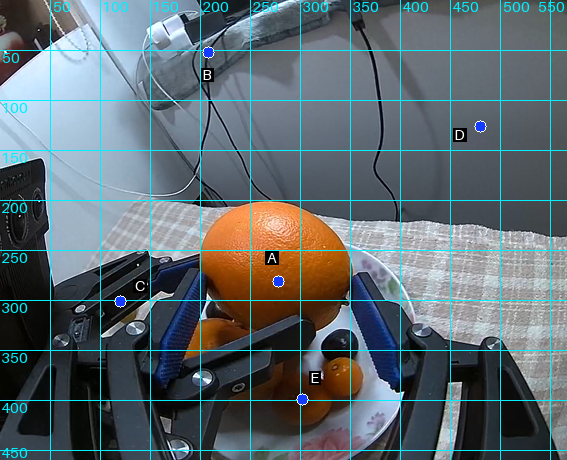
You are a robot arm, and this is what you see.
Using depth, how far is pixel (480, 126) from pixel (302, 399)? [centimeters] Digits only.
33.0
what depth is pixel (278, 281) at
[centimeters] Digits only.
10.5
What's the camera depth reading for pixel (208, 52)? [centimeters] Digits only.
30.8
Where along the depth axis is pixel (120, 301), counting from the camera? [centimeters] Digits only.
13.0
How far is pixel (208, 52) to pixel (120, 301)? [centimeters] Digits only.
33.9
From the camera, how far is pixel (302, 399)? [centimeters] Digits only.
13.9
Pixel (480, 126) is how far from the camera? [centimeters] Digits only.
24.2
